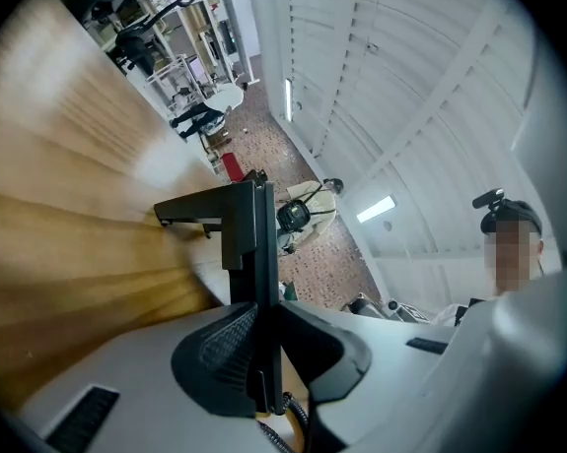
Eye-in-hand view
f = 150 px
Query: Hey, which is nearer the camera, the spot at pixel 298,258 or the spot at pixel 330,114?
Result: the spot at pixel 330,114
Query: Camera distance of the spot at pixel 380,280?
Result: 3.47 metres
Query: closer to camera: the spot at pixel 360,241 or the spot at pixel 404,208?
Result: the spot at pixel 404,208
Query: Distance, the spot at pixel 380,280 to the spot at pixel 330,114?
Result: 4.03 metres
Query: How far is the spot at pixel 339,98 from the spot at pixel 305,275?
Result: 3.63 metres
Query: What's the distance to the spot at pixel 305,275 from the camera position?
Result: 3.43 metres
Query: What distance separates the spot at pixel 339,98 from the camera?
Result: 1.95 metres
